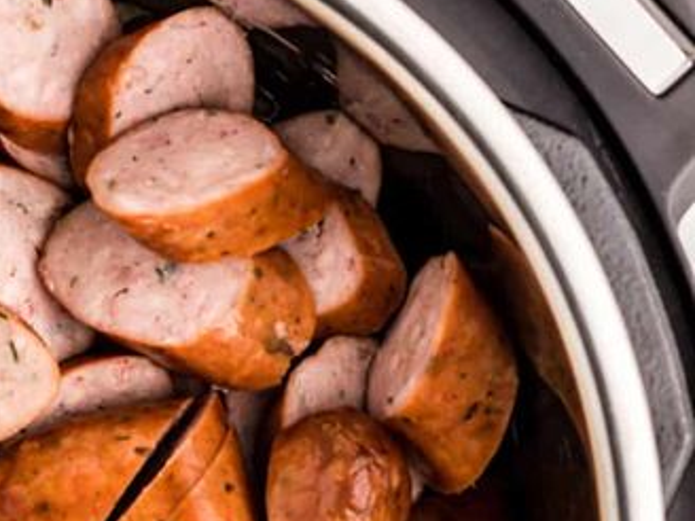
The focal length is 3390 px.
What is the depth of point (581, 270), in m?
0.55
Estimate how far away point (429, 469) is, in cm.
60.6
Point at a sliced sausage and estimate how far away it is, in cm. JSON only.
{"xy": [181, 301], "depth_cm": 60.0}
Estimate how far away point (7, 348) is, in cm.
60.9
